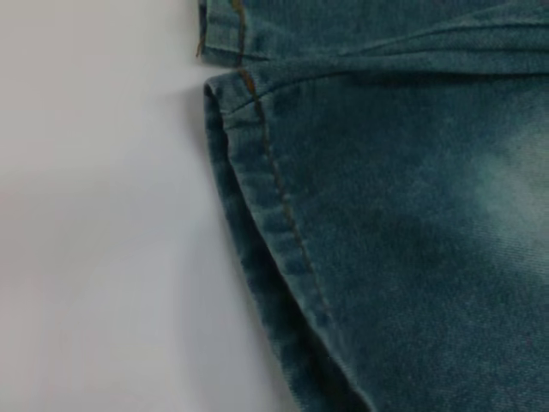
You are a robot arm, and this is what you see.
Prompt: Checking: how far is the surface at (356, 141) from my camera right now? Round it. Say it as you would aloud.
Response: eight inches

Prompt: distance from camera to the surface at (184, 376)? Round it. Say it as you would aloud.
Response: eight inches

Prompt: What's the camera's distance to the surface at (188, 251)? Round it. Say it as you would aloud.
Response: eight inches

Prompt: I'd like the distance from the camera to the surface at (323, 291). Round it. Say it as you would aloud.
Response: eight inches

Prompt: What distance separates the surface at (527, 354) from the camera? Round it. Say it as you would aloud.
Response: eight inches

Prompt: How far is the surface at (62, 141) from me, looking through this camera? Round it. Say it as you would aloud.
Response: nine inches

